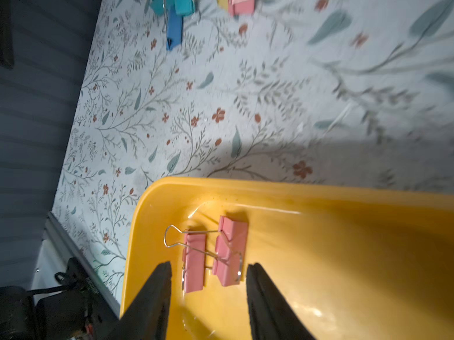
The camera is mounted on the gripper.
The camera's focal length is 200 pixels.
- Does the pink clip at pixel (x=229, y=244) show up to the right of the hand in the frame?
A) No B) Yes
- B)
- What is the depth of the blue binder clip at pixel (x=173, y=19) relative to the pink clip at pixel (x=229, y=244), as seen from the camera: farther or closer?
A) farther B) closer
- A)
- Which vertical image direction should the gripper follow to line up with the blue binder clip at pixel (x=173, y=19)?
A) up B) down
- A)
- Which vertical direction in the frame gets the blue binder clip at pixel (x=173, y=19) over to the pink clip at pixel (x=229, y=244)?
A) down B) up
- A)
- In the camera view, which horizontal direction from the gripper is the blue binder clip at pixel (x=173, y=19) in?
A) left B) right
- A)
